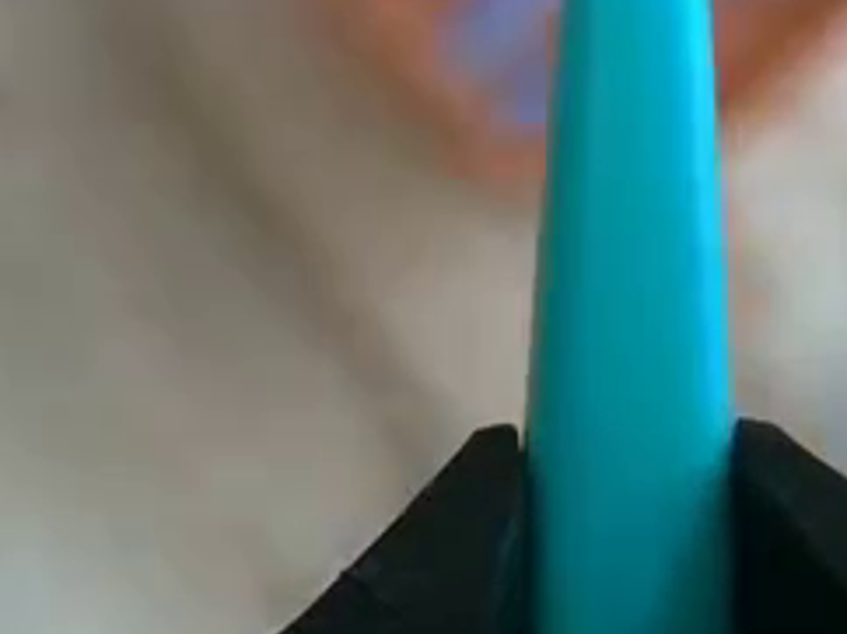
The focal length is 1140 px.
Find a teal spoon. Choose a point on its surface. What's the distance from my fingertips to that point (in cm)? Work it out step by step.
Where the fingertips would meet: at (652, 491), depth: about 10.9 cm
Teal spoon: at (628, 201), depth: about 10.2 cm
Forward = object depth - fingertip depth = 10.2 - 10.9 = -0.7 cm
Right of the fingertips: about -0.3 cm
Down from the fingertips: about -2.7 cm
Distance = sqrt(forward^2 + right^2 + down^2) = sqrt((-0.7)^2 + (-0.3)^2 + (-2.7)^2) = 2.8 cm
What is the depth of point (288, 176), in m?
0.27
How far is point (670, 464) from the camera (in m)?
0.10
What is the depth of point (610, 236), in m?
0.10
